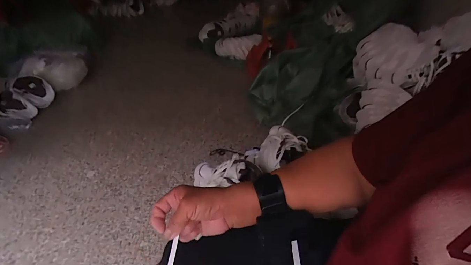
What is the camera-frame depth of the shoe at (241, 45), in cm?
166.2
